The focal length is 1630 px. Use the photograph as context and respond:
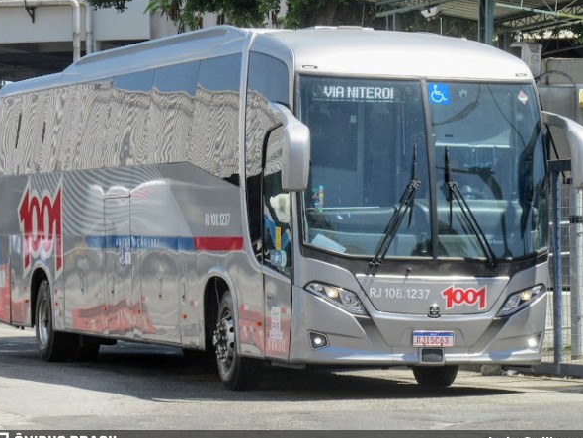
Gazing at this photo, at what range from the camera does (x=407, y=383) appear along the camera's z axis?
55.1ft

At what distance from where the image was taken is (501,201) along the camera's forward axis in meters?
14.6

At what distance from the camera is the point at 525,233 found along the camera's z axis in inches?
578

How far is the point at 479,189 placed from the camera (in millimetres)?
14584

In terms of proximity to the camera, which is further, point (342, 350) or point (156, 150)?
point (156, 150)

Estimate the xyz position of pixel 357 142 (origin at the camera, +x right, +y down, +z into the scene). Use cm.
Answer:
(58, -67, 1432)

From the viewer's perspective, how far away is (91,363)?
2058 centimetres

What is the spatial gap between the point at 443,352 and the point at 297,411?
188 centimetres

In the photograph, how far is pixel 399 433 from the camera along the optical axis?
11.2 meters

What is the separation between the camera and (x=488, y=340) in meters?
14.5

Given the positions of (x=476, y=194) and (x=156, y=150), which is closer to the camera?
(x=476, y=194)

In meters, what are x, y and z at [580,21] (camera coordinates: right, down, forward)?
(4.54, -3.10, 25.68)

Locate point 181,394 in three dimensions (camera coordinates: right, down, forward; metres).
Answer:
(-1.01, 1.61, 15.03)

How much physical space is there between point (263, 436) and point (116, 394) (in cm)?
409

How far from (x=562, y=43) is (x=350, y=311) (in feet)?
97.0

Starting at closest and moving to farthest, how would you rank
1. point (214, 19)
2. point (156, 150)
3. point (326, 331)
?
point (326, 331) < point (156, 150) < point (214, 19)

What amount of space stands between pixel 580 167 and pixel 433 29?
1278 cm

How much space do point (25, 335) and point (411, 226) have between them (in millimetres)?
14506

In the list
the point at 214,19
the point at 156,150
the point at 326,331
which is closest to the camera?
the point at 326,331

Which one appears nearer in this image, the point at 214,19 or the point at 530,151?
the point at 530,151

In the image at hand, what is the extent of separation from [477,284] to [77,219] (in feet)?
22.7

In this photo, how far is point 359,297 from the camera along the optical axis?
1409cm

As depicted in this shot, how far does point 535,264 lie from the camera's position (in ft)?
48.4
